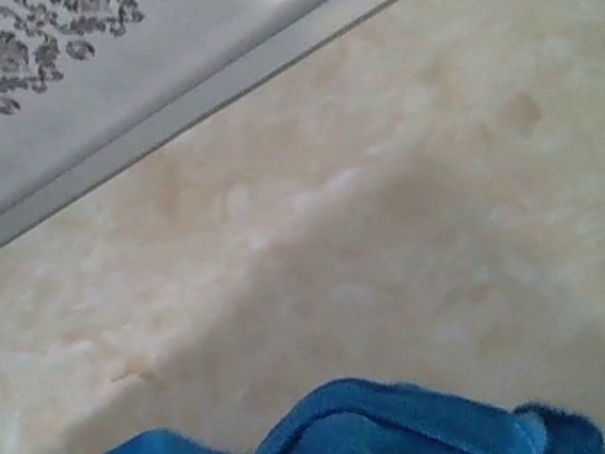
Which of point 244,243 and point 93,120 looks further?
point 93,120

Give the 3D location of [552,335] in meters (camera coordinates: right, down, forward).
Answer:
(0.093, 0.040, 0.254)

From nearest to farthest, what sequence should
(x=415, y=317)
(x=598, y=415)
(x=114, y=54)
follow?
(x=598, y=415) → (x=415, y=317) → (x=114, y=54)

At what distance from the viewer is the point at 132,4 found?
0.362 metres

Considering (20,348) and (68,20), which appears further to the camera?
(20,348)

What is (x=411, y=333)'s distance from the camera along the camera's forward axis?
28.4cm

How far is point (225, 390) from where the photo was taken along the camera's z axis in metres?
0.324

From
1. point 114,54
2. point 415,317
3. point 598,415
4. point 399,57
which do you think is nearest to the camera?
point 598,415

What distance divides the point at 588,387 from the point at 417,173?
4.46 inches

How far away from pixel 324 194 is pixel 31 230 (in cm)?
20.4

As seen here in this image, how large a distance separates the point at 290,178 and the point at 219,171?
0.045 metres

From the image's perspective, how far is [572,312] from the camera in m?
0.253

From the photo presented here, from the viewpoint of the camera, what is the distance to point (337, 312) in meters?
0.305

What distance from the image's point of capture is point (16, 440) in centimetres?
39.0

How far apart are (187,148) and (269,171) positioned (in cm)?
5.8

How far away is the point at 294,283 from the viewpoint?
32.1cm

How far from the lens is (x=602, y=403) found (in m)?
0.239

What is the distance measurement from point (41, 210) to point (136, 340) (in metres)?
0.124

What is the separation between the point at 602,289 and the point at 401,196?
0.305 ft

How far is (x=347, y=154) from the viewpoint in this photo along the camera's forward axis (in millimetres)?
325

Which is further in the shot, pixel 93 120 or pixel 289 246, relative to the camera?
pixel 93 120

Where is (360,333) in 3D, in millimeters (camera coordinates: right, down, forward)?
(25, 46, 296)

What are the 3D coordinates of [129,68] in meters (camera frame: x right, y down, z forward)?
(-0.095, -0.086, 0.398)
